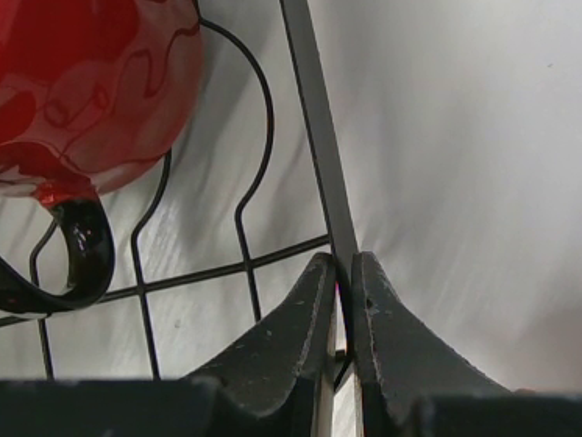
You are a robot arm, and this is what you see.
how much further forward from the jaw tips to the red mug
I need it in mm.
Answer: 18 mm
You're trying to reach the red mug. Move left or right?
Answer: left
